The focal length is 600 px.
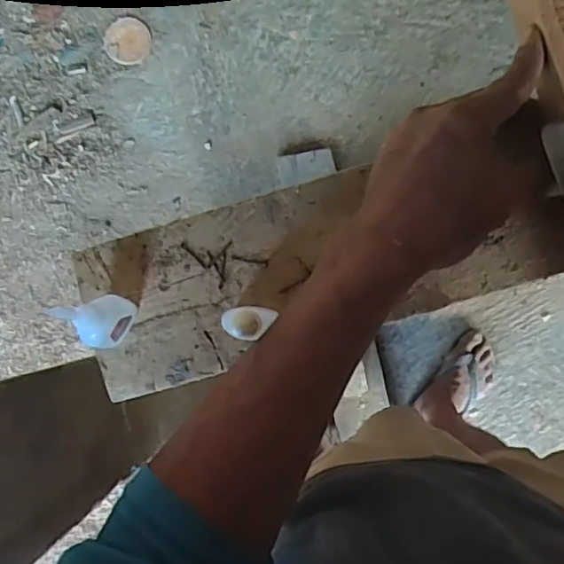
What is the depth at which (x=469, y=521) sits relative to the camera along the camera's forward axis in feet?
1.25

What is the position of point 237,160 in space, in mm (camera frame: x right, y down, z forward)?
(-94, -255, 1264)

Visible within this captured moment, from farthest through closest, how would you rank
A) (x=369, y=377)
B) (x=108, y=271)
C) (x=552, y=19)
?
(x=369, y=377), (x=108, y=271), (x=552, y=19)

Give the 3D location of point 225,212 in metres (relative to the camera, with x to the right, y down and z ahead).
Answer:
(-0.038, -0.047, 0.408)

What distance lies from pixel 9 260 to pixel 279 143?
1.997 feet

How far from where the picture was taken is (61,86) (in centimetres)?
127.1

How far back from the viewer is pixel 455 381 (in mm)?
1166

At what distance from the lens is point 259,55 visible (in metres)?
1.27

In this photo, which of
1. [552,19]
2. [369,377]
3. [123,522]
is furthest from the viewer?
[369,377]

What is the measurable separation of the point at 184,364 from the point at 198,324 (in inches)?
1.14

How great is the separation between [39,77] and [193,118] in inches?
13.35

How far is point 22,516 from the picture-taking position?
0.37 meters

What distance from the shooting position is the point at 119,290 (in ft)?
1.33

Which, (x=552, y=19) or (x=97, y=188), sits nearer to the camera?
(x=552, y=19)

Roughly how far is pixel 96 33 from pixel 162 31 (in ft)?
0.47

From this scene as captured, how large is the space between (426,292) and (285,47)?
3.325 feet

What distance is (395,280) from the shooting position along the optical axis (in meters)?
0.32

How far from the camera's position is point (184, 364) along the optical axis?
1.321ft

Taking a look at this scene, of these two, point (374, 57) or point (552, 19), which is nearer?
point (552, 19)

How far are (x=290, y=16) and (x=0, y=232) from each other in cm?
75.8

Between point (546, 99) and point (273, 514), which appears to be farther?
point (546, 99)

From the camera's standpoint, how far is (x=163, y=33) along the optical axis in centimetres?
129.6

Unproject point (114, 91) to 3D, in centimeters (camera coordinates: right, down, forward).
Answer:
(-35.7, -40.7, 128.3)
